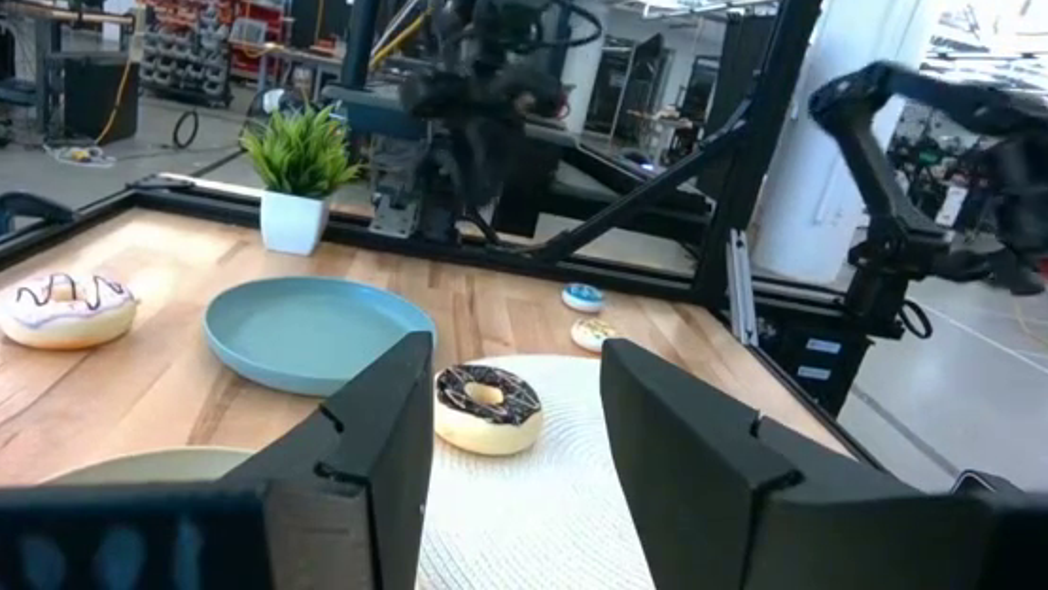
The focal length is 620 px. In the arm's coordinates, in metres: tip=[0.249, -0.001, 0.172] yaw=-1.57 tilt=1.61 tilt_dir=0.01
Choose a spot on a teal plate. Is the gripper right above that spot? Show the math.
Teal plate: at (299, 331)
Spot straight below the gripper: below the image
Offset right in the image ≈ -0.109 m
Offset up in the image ≈ 0.324 m
Image right, in the arm's axes = (cos(yaw), sin(yaw)) = (cos(-1.57), sin(-1.57)) = (0.001, -1.000)
Image up, in the arm's axes = (-sin(yaw), cos(yaw)) = (1.000, 0.001)
Move = offset right × image right + offset up × image up = -0.109 × (0.001, -1.000) + 0.324 × (1.000, 0.001) = (0.324, 0.109) m
Goal = tip + move = (0.249, -0.001) + (0.324, 0.109) = (0.573, 0.108) m
Distance to move = √(0.324² + 0.109²) = 0.342 m
Lined up (within 0.02 m)? 0.342 ≥ 0.02, so no
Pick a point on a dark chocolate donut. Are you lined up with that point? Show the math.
Dark chocolate donut: at (517, 409)
Spot straight below the gripper: below the image
Offset right in the image ≈ 0.050 m
Offset up in the image ≈ 0.248 m
Image right, in the arm's axes = (cos(yaw), sin(yaw)) = (cos(-1.57), sin(-1.57)) = (0.001, -1.000)
Image up, in the arm's axes = (-sin(yaw), cos(yaw)) = (1.000, 0.001)
Move = offset right × image right + offset up × image up = 0.050 × (0.001, -1.000) + 0.248 × (1.000, 0.001) = (0.248, -0.050) m
Goal = tip + move = (0.249, -0.001) + (0.248, -0.050) = (0.497, -0.051) m
Distance to move = √(0.248² + (-0.050)²) = 0.253 m
Lined up (within 0.02 m)? 0.253 ≥ 0.02, so no
